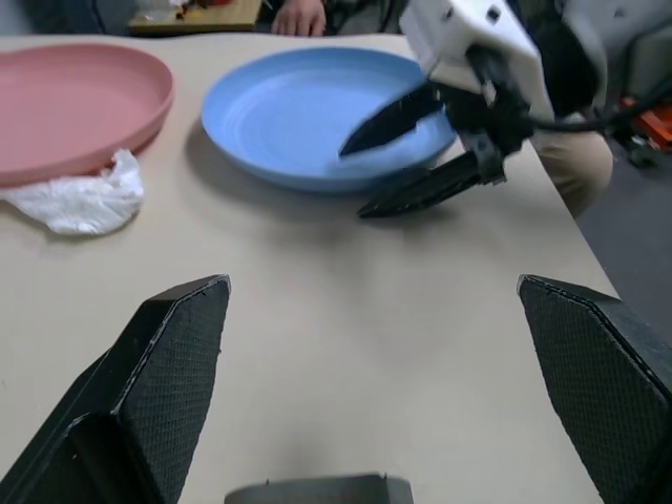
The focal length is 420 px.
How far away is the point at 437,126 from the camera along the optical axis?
1.009 feet

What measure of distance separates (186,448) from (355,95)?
13.18 inches

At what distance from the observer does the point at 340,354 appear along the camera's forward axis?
0.195 meters

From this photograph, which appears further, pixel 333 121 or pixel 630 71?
pixel 333 121

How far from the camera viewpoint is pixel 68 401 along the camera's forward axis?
5.8cm

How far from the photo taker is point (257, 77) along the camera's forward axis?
0.357 meters

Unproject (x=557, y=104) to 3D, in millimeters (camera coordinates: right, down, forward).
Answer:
(112, -75, 208)

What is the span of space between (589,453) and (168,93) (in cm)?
33.7

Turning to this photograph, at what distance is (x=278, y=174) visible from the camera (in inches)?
9.96

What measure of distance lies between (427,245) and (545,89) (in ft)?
0.324

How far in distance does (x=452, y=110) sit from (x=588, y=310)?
16.5 centimetres

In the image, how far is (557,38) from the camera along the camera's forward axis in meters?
0.202

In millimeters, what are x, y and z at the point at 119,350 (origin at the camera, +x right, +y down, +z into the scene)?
(-34, 15, 64)

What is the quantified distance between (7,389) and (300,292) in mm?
140

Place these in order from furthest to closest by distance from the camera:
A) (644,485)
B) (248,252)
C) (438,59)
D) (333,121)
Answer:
(333,121)
(248,252)
(438,59)
(644,485)

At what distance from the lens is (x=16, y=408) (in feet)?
0.582

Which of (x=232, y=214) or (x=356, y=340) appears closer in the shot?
(x=356, y=340)

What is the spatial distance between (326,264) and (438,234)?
0.071 m

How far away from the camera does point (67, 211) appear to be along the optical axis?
24.5 centimetres

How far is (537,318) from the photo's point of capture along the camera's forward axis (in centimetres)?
9.3

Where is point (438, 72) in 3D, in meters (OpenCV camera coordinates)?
(0.044, -0.078, 0.180)

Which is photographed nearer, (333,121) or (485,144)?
(485,144)

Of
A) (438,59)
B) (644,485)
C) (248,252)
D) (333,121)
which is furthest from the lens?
(333,121)
